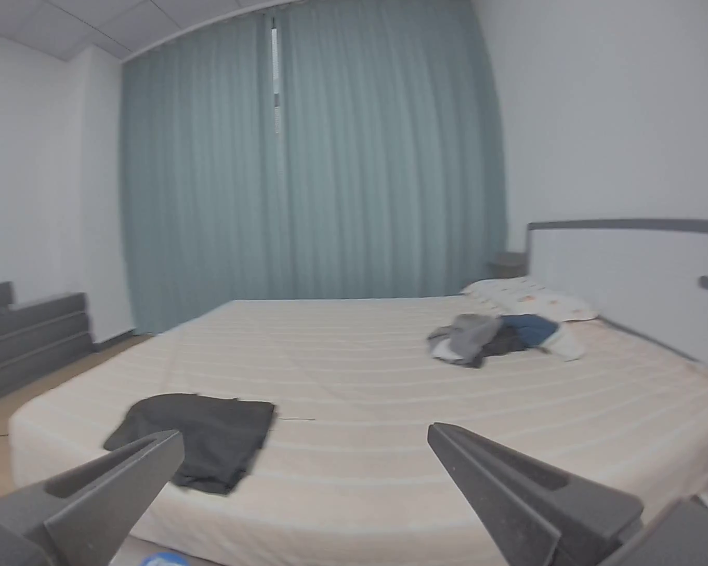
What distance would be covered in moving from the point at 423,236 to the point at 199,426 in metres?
1.833

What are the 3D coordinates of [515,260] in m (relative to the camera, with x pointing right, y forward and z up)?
(1.127, 1.781, 0.163)

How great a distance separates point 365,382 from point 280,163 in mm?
1745

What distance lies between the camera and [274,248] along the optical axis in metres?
1.959

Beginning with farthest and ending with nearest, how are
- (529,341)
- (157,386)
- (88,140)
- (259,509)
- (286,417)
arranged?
(88,140) → (529,341) → (157,386) → (286,417) → (259,509)

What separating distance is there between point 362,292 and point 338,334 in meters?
0.987

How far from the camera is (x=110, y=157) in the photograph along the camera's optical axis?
1.741m

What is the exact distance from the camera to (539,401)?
55.0 cm

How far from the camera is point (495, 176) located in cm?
188.0

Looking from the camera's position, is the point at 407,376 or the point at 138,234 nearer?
the point at 407,376

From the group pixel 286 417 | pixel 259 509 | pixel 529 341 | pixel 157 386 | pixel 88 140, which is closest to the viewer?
pixel 259 509

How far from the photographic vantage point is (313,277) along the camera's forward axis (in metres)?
1.995

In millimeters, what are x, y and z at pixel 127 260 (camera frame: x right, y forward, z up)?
(-2100, 1969, 242)

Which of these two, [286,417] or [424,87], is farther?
[424,87]

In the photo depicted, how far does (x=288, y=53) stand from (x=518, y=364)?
2.473m

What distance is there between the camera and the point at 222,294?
2015 millimetres

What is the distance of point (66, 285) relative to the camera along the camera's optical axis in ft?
5.010

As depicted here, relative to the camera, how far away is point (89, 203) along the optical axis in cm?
155.9

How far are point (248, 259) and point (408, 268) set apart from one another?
1.206 metres

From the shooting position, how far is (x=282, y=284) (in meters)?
2.001

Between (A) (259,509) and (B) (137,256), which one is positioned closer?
(A) (259,509)

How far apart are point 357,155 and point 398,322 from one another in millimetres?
1280

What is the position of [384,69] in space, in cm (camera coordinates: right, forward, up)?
(29.7, 176.0, 159.6)
